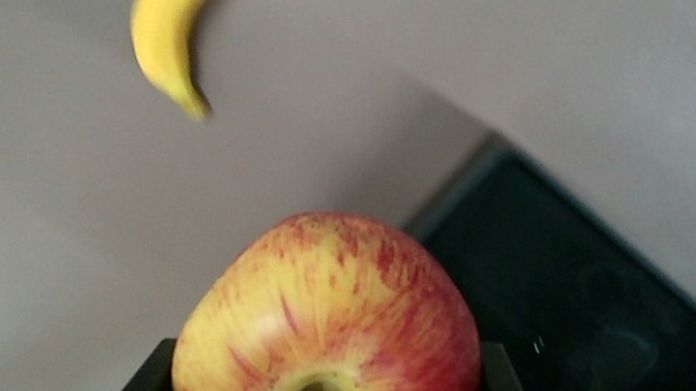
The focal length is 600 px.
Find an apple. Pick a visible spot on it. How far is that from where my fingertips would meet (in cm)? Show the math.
Where the fingertips would meet: at (331, 383), depth ~ 16.4 cm
Apple: at (327, 354), depth ~ 12.3 cm
Ahead = object depth - fingertip depth = 12.3 - 16.4 = -4.1 cm
Right of the fingertips ~ 0.2 cm
Down from the fingertips ~ -2.2 cm
Total distance = sqrt(ahead**2 + right**2 + down**2) = sqrt((-4.1)**2 + 0.2**2 + (-2.2)**2) = 4.7 cm
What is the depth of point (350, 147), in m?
0.474
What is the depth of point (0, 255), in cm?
54.3
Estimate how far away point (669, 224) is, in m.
0.454
